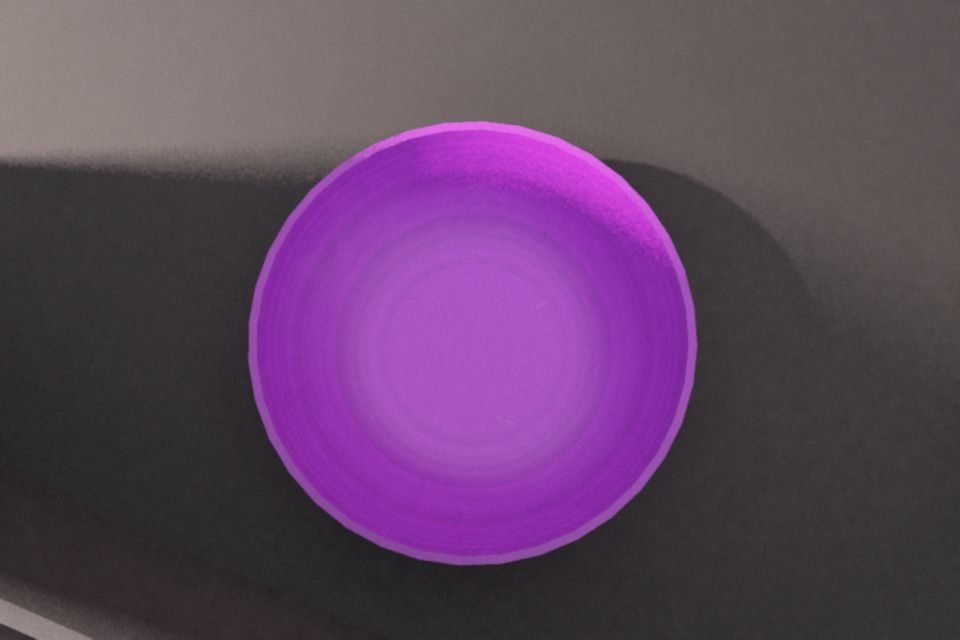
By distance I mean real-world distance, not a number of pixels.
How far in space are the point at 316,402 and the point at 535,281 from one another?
9.9 centimetres

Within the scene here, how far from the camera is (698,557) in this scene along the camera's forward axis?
39.9 cm

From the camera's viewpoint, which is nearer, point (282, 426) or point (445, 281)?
point (282, 426)

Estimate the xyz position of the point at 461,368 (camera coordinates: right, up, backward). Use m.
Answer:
(-0.007, -0.019, -0.408)

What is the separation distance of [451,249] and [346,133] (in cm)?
6.7

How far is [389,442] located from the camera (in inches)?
15.75

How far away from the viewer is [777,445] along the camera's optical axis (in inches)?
15.98

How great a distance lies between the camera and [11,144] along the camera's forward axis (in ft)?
1.41

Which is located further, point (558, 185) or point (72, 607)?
point (558, 185)

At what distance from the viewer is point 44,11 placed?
0.44m

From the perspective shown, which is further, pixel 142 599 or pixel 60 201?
pixel 60 201

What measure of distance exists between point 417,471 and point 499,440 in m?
0.03

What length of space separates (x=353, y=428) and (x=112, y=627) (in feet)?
0.52

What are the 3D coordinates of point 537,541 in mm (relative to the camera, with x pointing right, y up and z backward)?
(20, -78, -364)

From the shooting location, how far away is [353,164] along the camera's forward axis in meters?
0.39

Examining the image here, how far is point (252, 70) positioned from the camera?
0.43 m

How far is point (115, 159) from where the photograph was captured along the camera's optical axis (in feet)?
1.41
